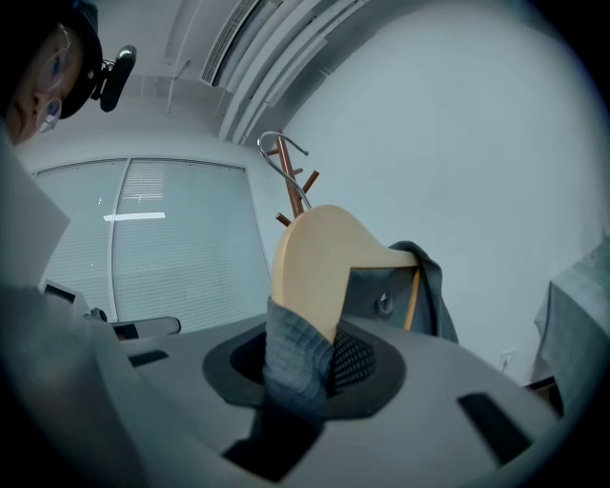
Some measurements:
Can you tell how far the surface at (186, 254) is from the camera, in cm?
70.9 cm
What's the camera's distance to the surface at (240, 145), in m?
1.159 m
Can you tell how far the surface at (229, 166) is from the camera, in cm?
104.1 cm
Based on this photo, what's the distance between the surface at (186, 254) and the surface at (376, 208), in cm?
109.9 cm
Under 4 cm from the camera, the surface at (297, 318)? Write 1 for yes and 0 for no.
0
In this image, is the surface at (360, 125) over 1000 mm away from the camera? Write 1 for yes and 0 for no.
0
